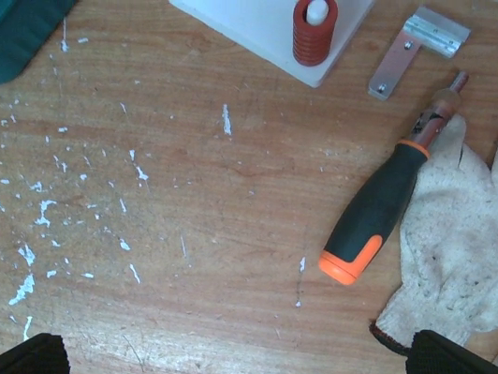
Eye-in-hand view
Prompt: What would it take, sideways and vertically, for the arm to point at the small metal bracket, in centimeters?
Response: right by 14.6cm, then up by 8.1cm

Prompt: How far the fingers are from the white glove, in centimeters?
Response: 26.1cm

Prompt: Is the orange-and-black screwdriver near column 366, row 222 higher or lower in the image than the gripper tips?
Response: higher

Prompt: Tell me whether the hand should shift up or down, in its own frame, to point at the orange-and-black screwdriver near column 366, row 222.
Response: down

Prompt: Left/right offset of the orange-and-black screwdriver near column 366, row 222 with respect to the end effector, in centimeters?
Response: right by 9.4cm

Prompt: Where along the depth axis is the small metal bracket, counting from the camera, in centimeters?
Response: 28.2cm

